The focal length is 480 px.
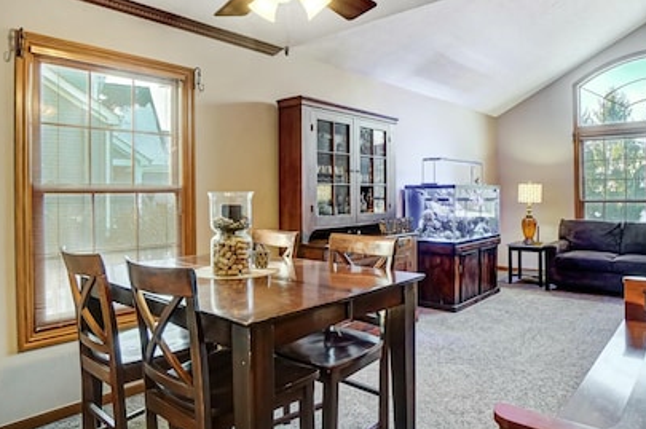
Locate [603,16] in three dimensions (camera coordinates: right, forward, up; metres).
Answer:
(3.27, 5.22, 2.30)

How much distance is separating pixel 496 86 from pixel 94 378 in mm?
5812

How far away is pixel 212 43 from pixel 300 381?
266 cm

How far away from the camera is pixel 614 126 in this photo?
6.29m

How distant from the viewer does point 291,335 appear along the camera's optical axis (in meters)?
1.64

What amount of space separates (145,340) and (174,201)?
1546 millimetres

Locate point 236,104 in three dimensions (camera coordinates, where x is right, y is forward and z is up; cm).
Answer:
(-65, 370, 85)

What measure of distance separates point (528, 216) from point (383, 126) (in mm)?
2936

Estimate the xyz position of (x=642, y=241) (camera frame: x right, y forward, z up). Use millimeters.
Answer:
(3928, 5568, -333)

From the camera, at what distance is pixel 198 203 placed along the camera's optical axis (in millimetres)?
3431

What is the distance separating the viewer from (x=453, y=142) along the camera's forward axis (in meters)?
6.38

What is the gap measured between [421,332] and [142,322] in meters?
2.86

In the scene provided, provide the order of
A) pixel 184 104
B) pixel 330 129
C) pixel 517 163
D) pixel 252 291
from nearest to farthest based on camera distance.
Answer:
pixel 252 291 < pixel 184 104 < pixel 330 129 < pixel 517 163

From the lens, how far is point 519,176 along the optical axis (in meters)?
7.20

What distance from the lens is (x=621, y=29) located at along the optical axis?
5.80m

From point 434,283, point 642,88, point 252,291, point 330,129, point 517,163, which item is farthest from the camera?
point 517,163

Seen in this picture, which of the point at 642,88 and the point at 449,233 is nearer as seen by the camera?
the point at 449,233

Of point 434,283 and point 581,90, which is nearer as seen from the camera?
point 434,283

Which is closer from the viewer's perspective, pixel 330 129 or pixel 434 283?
pixel 330 129

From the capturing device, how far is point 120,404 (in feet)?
6.27

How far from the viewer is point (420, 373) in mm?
3270

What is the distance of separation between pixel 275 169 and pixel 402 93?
2283mm

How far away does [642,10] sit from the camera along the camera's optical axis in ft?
17.9
